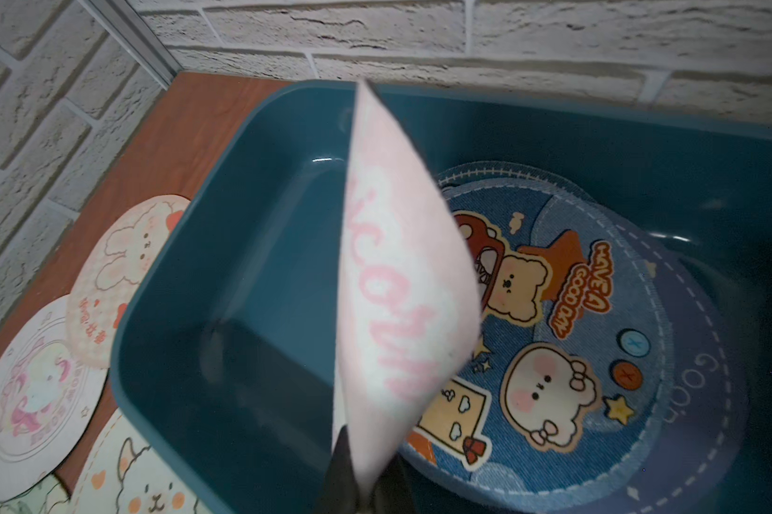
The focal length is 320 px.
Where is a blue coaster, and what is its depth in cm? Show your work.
Position in the image: (540, 430)
Edge pixels: (521, 511), (573, 195)
Size in the image = sqrt((573 - 521)^2 + (511 - 195)^2) = 320 px
Real size: about 17.2 cm
Distance = focal length * real size / size in the image = 320 * 17.2 / 320 = 17.2 cm
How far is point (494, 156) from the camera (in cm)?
22.3
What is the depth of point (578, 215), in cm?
19.8
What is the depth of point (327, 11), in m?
0.29
